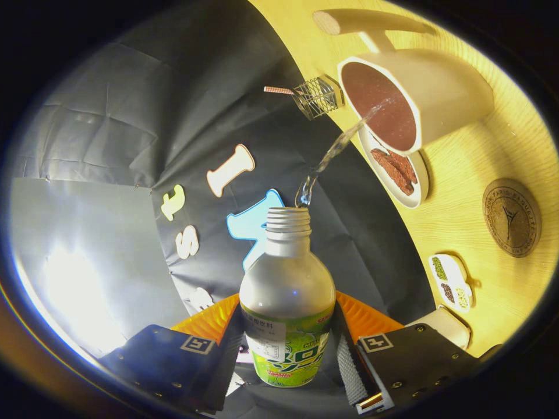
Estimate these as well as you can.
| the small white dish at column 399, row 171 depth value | 0.265 metres |
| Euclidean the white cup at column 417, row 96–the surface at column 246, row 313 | 0.157 metres |
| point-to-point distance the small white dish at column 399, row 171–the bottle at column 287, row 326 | 0.301 metres |
